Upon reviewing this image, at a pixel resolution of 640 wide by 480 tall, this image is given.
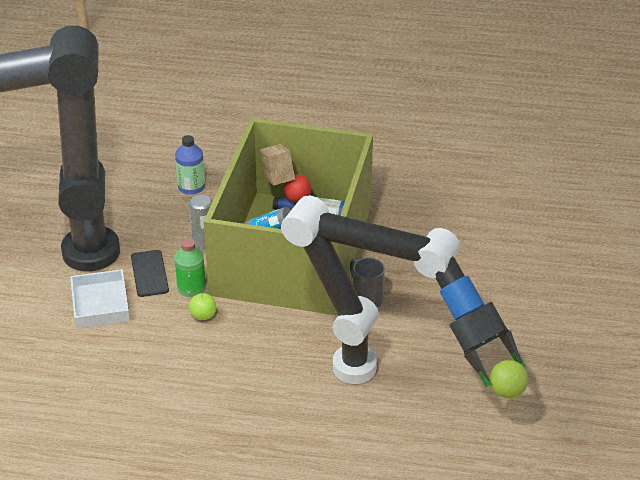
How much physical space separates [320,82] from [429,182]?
526 millimetres

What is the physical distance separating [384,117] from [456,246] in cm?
94.6

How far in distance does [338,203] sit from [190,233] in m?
0.364

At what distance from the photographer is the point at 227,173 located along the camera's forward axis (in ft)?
10.284

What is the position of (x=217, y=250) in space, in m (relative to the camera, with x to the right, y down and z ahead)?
(-0.227, 0.023, 3.049)

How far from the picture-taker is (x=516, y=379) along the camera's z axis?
2729 millimetres

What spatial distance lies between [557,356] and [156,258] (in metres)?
0.956

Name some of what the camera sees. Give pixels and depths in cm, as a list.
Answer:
- mug (368, 279): 305.3 cm
- phone (149, 273): 319.2 cm

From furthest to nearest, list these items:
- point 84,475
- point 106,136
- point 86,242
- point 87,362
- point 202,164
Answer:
1. point 106,136
2. point 202,164
3. point 86,242
4. point 87,362
5. point 84,475

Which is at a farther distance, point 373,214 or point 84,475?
point 373,214

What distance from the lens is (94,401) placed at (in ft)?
9.503

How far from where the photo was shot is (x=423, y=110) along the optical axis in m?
3.706

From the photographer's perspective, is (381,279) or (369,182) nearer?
(381,279)

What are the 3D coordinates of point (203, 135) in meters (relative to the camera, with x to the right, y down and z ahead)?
(-0.307, -0.275, 3.618)

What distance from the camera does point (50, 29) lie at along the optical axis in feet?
13.176

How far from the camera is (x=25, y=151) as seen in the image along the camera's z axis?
11.693 ft

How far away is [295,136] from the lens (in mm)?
3290

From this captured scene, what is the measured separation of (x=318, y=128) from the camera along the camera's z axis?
10.721 feet
